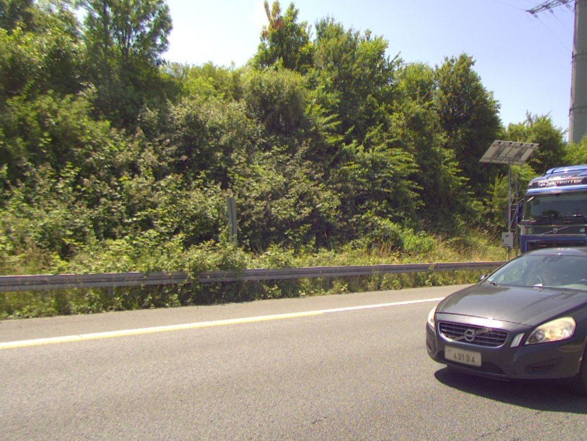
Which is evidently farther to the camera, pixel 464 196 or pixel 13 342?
pixel 464 196

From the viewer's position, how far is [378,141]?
2645cm

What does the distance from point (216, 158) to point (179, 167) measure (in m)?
1.41

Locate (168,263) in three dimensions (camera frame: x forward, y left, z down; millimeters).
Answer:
(12825, 3079, 1041)

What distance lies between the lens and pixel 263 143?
75.0 ft

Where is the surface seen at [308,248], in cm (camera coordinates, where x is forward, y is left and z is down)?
(1777, -53, 93)

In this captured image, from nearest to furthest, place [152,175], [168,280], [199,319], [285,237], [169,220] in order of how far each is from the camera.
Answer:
[199,319], [168,280], [169,220], [152,175], [285,237]

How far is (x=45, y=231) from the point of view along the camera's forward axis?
44.6 ft

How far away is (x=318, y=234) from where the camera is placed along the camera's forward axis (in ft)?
63.2

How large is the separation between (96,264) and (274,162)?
1050 cm

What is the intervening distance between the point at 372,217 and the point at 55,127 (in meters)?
12.1

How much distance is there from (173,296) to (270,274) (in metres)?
3.21

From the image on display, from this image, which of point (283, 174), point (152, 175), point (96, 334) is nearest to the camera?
point (96, 334)

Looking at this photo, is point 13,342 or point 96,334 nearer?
point 13,342

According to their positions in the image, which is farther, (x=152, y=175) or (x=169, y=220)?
(x=152, y=175)

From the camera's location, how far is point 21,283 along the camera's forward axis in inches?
427

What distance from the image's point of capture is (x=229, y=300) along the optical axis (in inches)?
517

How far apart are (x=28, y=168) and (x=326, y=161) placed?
11.3 metres

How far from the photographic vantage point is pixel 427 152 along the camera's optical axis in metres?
27.6

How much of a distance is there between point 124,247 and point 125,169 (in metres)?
3.73

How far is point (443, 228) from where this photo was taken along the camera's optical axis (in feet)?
87.9

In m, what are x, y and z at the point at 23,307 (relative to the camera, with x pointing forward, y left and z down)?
(10.51, 5.38, 1.68)

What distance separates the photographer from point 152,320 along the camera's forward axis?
387 inches
